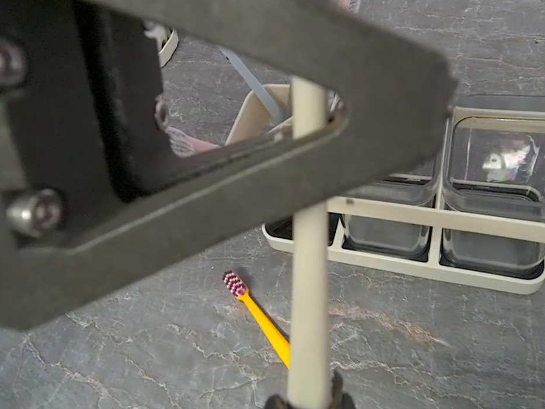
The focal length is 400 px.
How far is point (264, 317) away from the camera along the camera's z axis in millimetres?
333

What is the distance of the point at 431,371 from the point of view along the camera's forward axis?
10.98 inches

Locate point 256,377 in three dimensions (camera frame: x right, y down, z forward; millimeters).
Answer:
(-11, 125, 313)

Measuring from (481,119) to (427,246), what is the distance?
0.102 m

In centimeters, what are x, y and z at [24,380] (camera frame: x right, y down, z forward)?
(-21.9, 14.6, 37.4)

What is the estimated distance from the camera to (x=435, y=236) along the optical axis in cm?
30.8

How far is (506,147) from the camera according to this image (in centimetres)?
24.4

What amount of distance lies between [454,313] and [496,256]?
0.051 meters

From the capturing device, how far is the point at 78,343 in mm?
376

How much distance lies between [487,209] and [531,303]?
0.108 meters

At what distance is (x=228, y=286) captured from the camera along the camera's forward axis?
1.133ft

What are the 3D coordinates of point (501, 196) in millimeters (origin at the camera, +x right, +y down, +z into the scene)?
(139, -5, 228)

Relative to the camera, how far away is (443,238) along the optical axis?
0.294 m

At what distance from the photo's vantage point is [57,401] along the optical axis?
354mm

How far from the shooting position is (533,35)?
407mm
